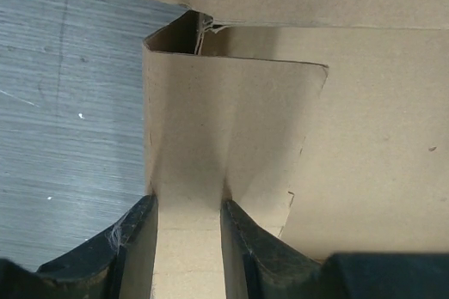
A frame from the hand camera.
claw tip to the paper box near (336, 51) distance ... 10.5 cm
